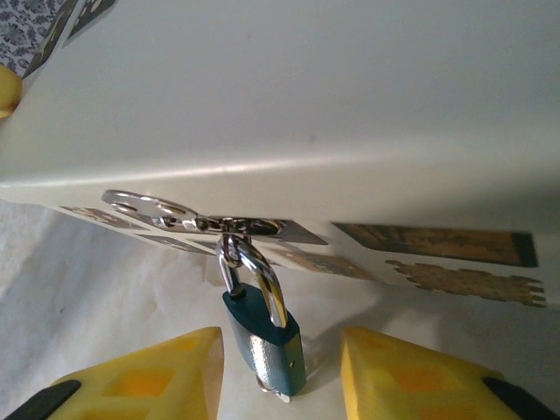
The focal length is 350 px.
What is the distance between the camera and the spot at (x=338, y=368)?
10.3cm
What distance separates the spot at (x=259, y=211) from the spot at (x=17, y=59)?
66.1cm
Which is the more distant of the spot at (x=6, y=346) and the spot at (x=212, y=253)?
the spot at (x=6, y=346)
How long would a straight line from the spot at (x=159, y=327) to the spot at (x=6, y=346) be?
18.8cm
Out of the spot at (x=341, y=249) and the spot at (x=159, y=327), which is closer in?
the spot at (x=341, y=249)
